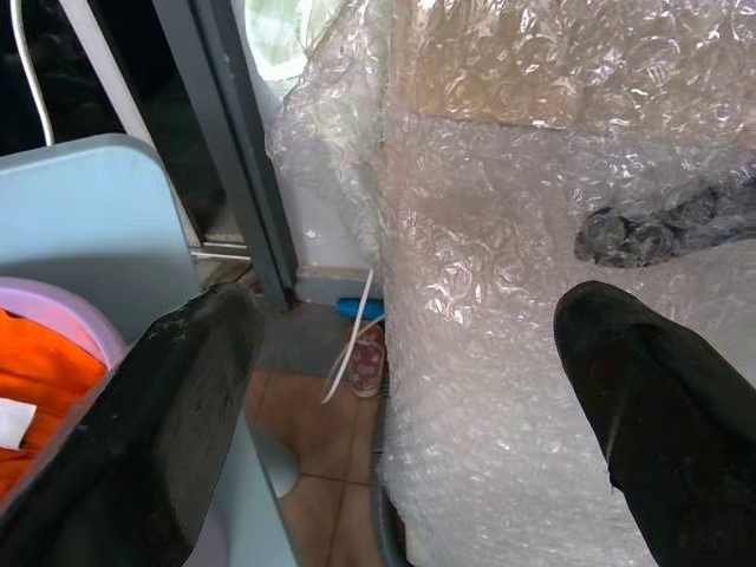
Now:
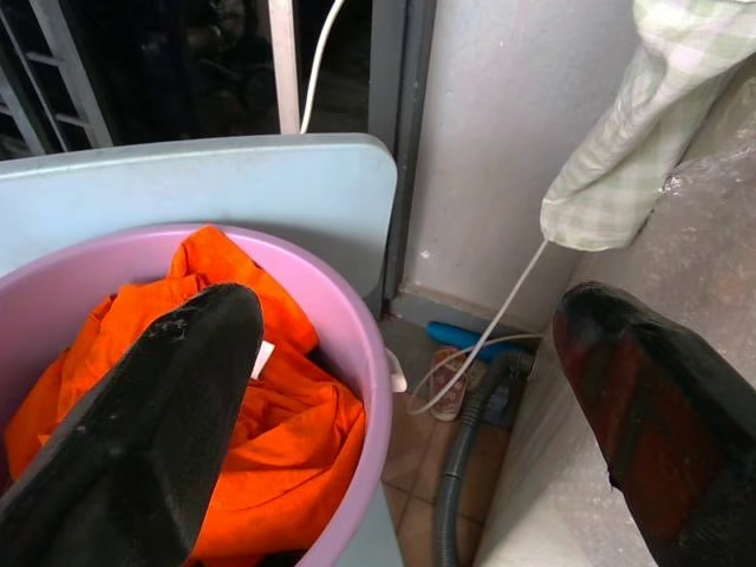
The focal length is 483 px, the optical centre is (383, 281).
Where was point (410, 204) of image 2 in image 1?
[276, 187]
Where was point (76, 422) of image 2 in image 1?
on the gripper
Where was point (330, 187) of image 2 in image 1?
[84, 204]
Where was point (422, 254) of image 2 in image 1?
[308, 234]
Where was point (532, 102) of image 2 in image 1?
hidden
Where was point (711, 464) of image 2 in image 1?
on the gripper
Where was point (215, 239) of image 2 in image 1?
out of view
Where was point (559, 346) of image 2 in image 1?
on the gripper
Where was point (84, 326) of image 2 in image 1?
out of view
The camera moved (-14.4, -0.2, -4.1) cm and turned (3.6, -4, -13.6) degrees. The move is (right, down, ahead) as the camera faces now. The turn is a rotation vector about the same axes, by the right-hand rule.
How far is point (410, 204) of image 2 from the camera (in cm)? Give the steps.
In image 1: (276, 187)
Lens distortion: small
Without the rotation = (276, 187) rotated by (-3.6, 4, 13.6) degrees = (332, 201)
Parallax in x = 332 - 410 = -78 px
Pixels from centre = 332 - 383 = -51 px
Depth = (focal length * move right - pixels from centre * move ahead) / parallax = (483 * (-14.4) - (-51) * (-4.1)) / (-78) = (-6955.2 - 209.1) / (-78) = -7164.3 / (-78) = 91.9 cm
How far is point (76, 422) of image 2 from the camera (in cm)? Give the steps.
In image 1: it moves with the camera, so can't triangulate
Depth by eye: about 5.8 cm
